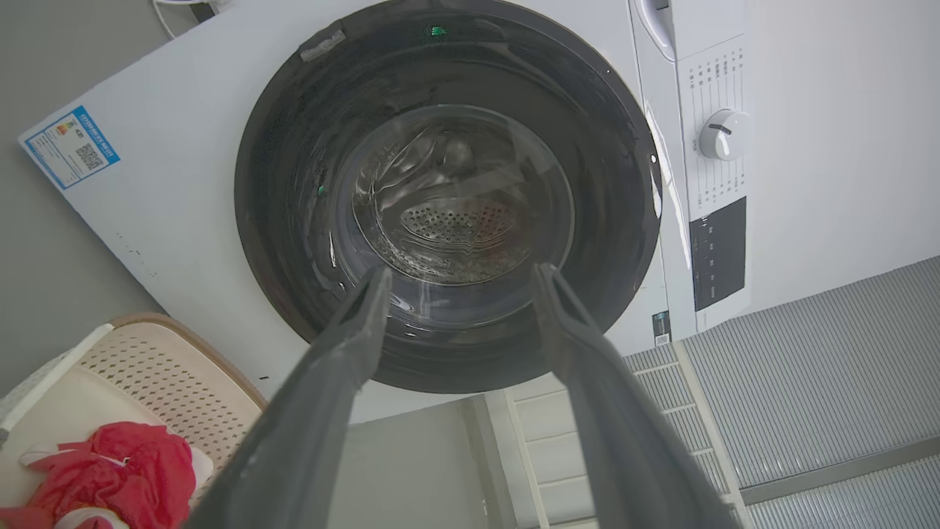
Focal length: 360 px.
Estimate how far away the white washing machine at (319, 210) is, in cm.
47.8
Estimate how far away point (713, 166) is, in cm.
43.7
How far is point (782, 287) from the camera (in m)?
0.554
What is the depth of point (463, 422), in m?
1.686
